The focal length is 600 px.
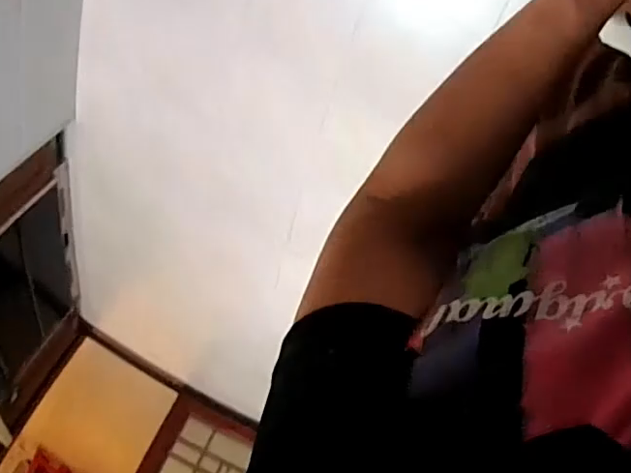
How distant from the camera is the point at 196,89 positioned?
5.530 ft

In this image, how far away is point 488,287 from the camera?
24.7cm

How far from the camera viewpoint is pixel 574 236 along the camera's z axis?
0.794 ft

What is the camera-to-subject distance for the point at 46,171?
2.277 metres

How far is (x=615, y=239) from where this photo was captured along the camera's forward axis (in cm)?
23.1

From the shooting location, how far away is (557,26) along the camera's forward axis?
0.306 metres

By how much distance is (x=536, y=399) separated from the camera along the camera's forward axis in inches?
7.81

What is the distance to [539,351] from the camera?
21.1cm
